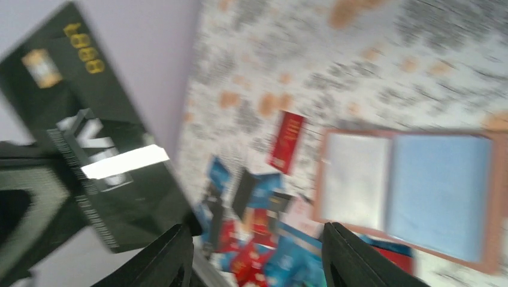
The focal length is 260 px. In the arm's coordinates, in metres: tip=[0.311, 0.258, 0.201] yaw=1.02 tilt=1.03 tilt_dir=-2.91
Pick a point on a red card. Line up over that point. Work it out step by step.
Red card: pixel (281, 158)
Going straight down, the gripper lands at: (438, 216)
Offset right in the image: about -0.194 m
Offset up in the image: about 0.077 m
Image right, in the arm's axes = (cos(yaw), sin(yaw)) = (cos(1.02), sin(1.02)) = (0.523, 0.852)
Image up, in the arm's axes = (-sin(yaw), cos(yaw)) = (-0.852, 0.523)
Move = offset right * image right + offset up * image up = -0.194 * (0.523, 0.852) + 0.077 * (-0.852, 0.523) = (-0.167, -0.125) m
Target = tip + move = (0.311, 0.258) + (-0.167, -0.125) = (0.144, 0.133) m
Distance to move = sqrt((-0.167)^2 + (-0.125)^2) = 0.209 m
Already lined up (within 0.02 m)? 0.209 >= 0.02, so no
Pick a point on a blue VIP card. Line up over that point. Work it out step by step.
Blue VIP card: pixel (269, 185)
Going straight down, the gripper lands at: (438, 216)
Offset right in the image: about -0.222 m
Offset up in the image: about 0.039 m
Image right, in the arm's axes = (cos(yaw), sin(yaw)) = (cos(1.02), sin(1.02)) = (0.523, 0.852)
Image up, in the arm's axes = (-sin(yaw), cos(yaw)) = (-0.852, 0.523)
Move = offset right * image right + offset up * image up = -0.222 * (0.523, 0.852) + 0.039 * (-0.852, 0.523) = (-0.149, -0.169) m
Target = tip + move = (0.311, 0.258) + (-0.149, -0.169) = (0.162, 0.089) m
Distance to move = sqrt((-0.149)^2 + (-0.169)^2) = 0.225 m
Already lined up (within 0.02 m)? 0.225 >= 0.02, so no
